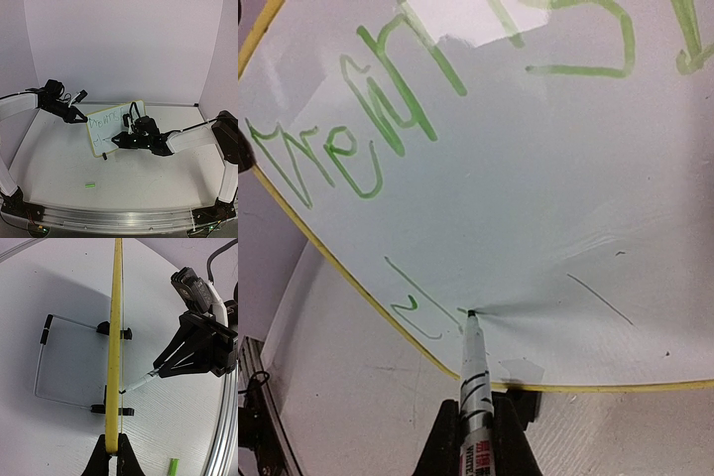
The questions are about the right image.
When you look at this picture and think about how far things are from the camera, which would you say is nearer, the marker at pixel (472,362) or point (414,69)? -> point (414,69)
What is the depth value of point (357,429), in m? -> 0.285
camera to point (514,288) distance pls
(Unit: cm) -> 12.7
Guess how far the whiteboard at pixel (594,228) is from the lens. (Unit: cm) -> 9.6
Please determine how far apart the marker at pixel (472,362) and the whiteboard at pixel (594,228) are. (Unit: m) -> 0.061
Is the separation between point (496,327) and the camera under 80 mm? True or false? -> False
